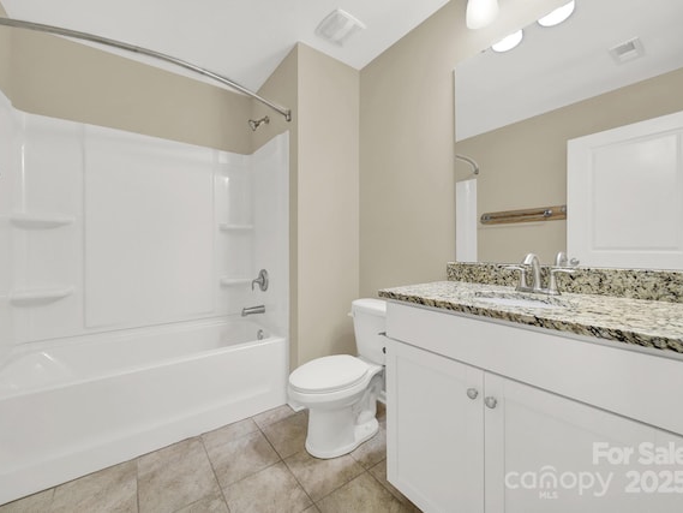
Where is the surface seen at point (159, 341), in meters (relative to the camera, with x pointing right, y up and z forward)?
(-1.35, -0.63, 2.03)

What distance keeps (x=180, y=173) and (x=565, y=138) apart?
2398 millimetres

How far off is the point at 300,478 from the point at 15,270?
2023 millimetres

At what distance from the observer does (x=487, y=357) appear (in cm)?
84

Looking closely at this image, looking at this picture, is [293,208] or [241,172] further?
[241,172]

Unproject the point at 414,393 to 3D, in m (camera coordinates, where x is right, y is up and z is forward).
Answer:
(0.27, -0.51, 1.05)

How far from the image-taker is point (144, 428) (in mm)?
1434

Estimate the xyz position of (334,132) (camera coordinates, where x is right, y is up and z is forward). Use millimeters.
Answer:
(-57, 876, 1992)

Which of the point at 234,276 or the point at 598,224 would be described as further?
the point at 234,276

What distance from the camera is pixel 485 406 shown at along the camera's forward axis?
0.85m

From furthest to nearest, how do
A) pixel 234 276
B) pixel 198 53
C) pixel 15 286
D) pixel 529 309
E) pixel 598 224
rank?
pixel 234 276 → pixel 198 53 → pixel 15 286 → pixel 598 224 → pixel 529 309

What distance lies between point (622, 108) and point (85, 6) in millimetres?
2632

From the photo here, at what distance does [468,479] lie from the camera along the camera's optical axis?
2.91 feet

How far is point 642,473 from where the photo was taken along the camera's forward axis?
1.97 ft

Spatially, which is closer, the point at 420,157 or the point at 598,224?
the point at 598,224

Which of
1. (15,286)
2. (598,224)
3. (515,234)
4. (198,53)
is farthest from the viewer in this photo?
(198,53)

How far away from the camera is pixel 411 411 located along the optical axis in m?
1.07

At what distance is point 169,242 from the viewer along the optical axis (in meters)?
2.13

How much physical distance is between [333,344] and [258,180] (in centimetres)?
145

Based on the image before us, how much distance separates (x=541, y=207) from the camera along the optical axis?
1.22m

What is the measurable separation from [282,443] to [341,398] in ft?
1.57

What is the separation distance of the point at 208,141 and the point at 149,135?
42cm

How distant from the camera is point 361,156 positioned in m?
2.10
